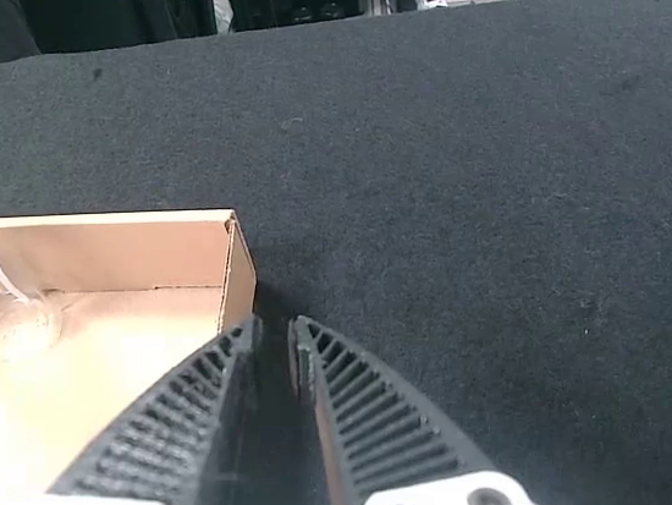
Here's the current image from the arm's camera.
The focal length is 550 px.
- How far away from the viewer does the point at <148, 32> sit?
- The point at <148, 32> sits about 76.7 centimetres away.
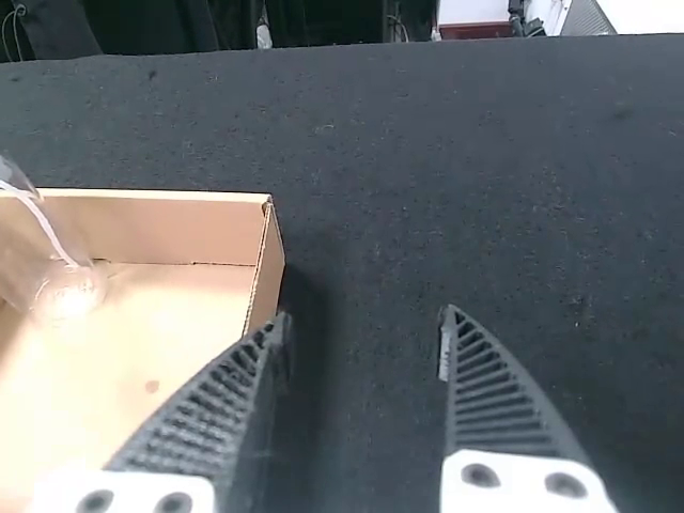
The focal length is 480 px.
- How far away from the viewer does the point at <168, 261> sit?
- The point at <168, 261> sits about 27.4 centimetres away.
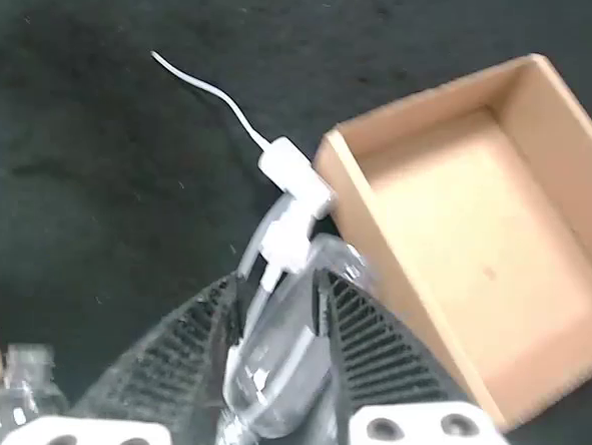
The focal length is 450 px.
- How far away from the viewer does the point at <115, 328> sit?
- The point at <115, 328> sits about 24.0 centimetres away.
